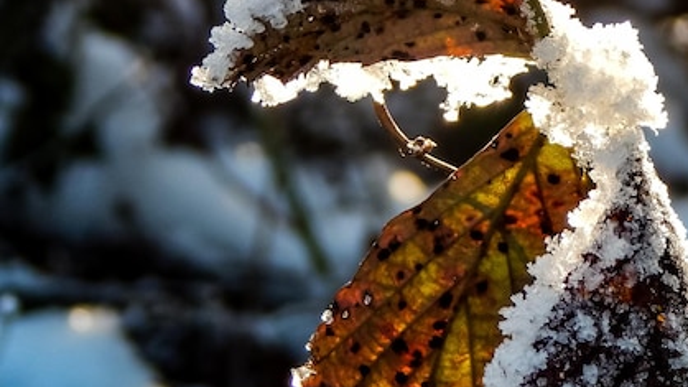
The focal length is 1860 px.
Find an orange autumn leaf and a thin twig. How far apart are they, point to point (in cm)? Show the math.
Orange autumn leaf: at (428, 346), depth ≈ 25.4 cm
Thin twig: at (410, 142), depth ≈ 25.2 cm
Difference in the image plane ≈ 2.8 cm
Depth difference = 25.4 − 25.2 = 0.2 cm
Straight-line distance = √(difference in the image plane² + depth difference²) = √(2.8² + 0.2²) = 2.8 cm
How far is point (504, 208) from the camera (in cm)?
25.3
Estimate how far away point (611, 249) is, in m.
0.237
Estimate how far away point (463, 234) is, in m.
0.253
